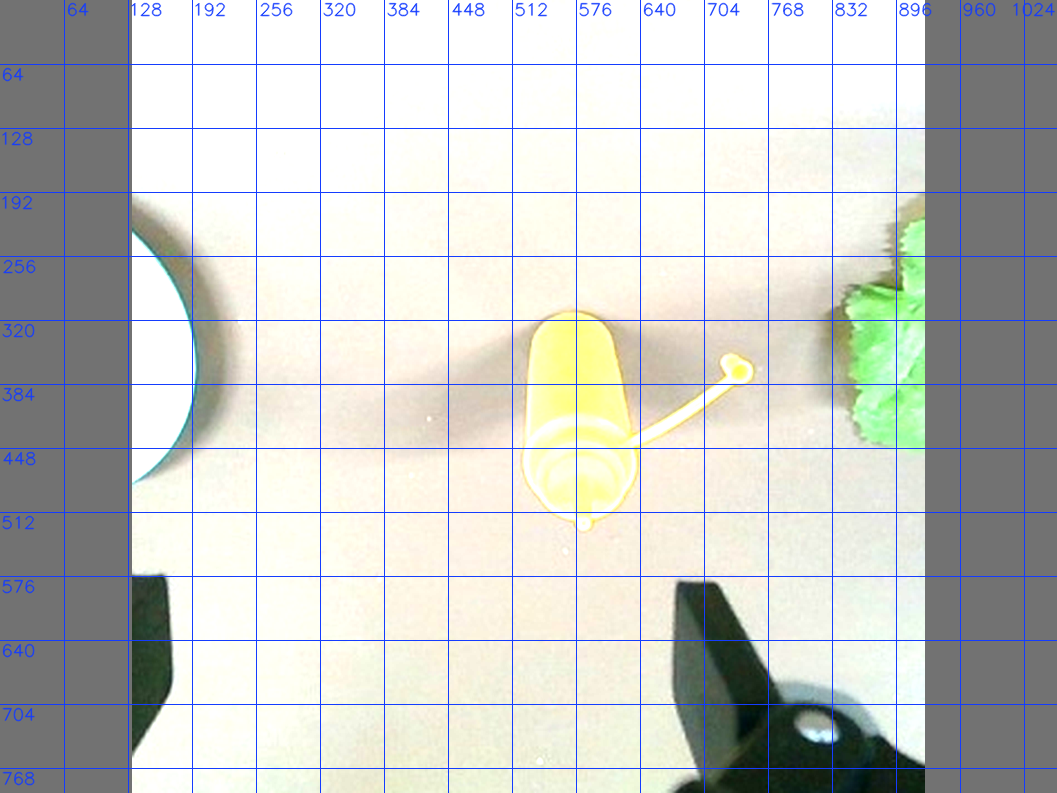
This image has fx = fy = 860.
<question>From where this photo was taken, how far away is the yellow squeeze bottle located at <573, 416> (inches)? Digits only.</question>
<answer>14.4</answer>
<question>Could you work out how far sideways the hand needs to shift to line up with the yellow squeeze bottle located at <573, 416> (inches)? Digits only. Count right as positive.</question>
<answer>1.9</answer>
